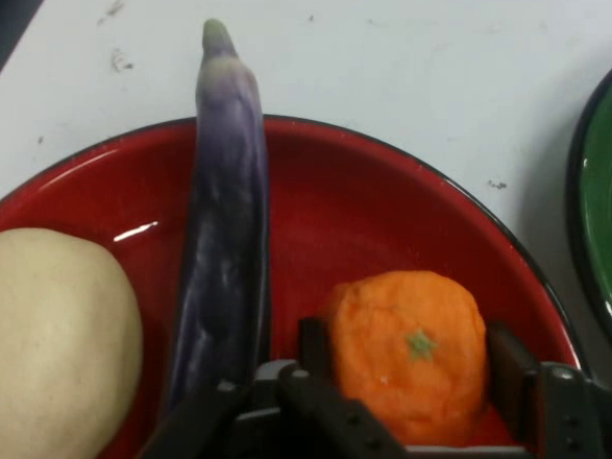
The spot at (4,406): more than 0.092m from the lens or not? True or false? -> True
